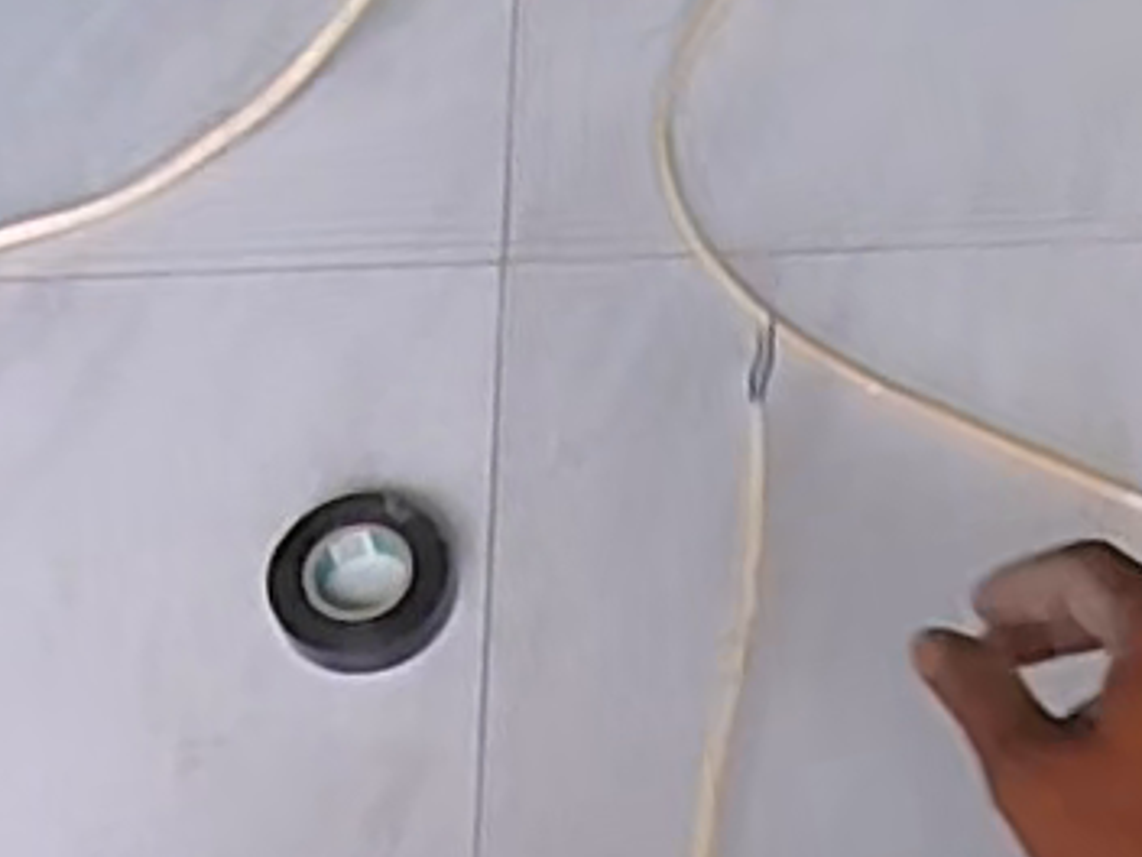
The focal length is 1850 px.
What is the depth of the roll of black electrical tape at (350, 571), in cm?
67.1
